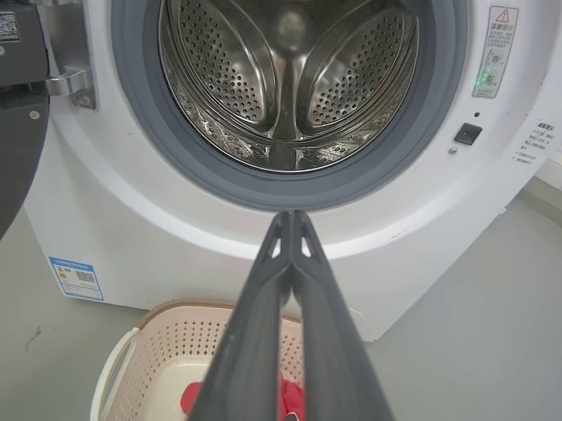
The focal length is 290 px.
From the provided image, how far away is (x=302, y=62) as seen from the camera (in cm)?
62.3

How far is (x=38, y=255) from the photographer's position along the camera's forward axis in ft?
1.940

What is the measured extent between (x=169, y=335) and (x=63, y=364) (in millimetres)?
181

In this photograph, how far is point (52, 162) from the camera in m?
0.338

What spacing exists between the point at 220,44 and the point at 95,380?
67.2cm

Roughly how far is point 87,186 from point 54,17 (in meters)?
0.183

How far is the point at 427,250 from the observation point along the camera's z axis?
15.72 inches

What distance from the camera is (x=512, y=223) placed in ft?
3.701

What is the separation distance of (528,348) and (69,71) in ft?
3.425

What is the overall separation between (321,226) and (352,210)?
0.049 meters

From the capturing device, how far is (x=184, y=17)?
1.942ft

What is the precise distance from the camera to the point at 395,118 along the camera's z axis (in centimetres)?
34.1

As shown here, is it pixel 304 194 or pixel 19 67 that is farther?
pixel 304 194

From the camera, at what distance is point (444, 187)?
1.141ft

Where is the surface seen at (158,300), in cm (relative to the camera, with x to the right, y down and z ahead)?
(-21.5, 15.9, 51.6)

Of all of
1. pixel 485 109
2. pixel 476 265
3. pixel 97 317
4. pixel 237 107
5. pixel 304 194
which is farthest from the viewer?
pixel 476 265

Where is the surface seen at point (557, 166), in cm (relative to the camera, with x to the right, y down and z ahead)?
(140.8, -22.1, 134.1)

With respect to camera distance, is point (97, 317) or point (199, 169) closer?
point (199, 169)

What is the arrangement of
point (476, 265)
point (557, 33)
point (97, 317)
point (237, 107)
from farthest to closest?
point (476, 265) > point (237, 107) > point (97, 317) > point (557, 33)

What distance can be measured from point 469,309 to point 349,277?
0.519 meters

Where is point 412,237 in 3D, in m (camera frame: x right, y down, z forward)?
(0.178, 0.037, 0.382)

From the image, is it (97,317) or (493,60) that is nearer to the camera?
(493,60)

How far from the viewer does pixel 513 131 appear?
281 millimetres
